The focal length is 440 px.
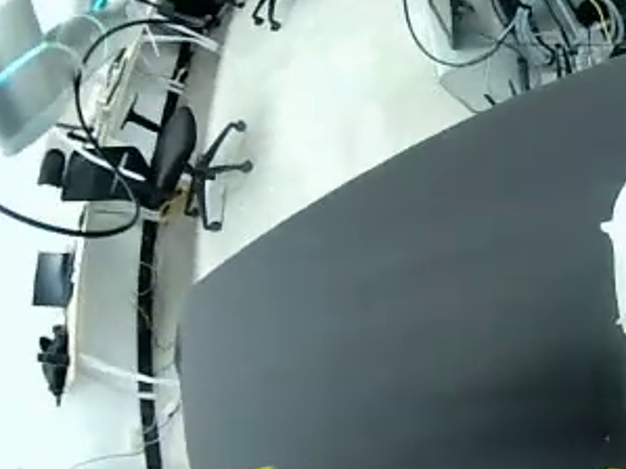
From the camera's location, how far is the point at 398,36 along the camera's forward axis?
1715 millimetres

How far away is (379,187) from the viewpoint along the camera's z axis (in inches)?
19.82

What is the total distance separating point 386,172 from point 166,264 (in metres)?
2.81

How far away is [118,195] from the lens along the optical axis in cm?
222.4

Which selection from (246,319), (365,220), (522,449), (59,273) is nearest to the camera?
(522,449)

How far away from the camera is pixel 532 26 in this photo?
976 millimetres

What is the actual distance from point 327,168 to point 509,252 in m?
1.49

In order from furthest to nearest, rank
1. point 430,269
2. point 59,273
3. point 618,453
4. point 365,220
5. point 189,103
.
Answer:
point 189,103 > point 59,273 > point 365,220 > point 430,269 > point 618,453

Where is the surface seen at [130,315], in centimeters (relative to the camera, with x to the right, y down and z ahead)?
(-137.2, 51.4, 304.1)

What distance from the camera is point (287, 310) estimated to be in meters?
0.58

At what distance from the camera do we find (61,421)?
2.34 m

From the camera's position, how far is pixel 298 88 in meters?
2.19

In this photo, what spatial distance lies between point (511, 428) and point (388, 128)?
1.40 m

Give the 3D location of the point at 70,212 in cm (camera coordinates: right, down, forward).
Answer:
(-166.6, -22.8, 267.6)

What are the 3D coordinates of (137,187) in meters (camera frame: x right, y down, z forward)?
(-0.960, -0.284, 2.256)

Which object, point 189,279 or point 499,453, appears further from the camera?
point 189,279

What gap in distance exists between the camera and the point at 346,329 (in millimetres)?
486

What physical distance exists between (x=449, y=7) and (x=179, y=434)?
2677mm

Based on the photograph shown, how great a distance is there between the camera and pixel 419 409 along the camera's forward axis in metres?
0.38

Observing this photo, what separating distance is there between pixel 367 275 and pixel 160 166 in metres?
2.10

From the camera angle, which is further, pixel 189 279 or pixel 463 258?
pixel 189 279

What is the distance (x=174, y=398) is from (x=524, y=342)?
8.982 ft

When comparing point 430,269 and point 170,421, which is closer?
point 430,269
